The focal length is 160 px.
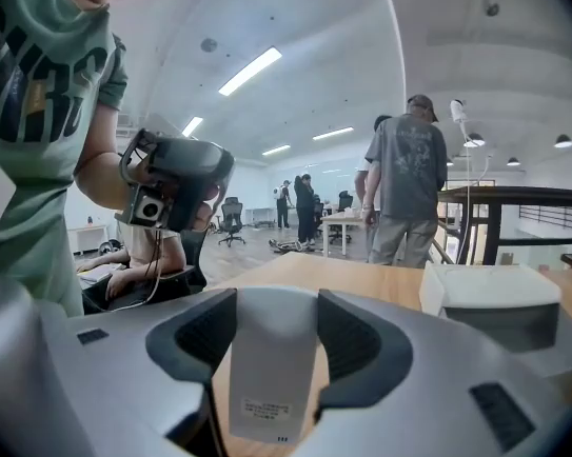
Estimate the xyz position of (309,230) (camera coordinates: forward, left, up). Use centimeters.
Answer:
(325.3, -47.9, -3.5)

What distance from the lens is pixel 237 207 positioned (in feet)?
11.434

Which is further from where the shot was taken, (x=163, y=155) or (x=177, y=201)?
(x=177, y=201)

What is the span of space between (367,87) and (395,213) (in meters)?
4.061

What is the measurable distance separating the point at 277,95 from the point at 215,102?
63.39 inches

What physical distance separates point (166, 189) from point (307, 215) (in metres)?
3.066

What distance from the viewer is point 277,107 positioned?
12.235ft

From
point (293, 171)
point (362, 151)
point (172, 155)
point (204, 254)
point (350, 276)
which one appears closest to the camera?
point (172, 155)

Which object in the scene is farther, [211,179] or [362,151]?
[362,151]

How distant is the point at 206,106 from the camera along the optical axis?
3.170 m

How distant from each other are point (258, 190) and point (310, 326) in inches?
260.13

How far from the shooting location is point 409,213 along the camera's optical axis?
79.5cm

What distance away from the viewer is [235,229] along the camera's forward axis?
3.533 meters

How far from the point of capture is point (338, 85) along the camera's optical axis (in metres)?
2.813

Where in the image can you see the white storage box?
(488,289)

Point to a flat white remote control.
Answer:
(274, 376)

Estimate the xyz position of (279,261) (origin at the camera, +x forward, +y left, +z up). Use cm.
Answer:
(56.1, 2.2, -11.9)

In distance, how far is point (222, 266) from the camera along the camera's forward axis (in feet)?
7.992

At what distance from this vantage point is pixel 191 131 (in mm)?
2781
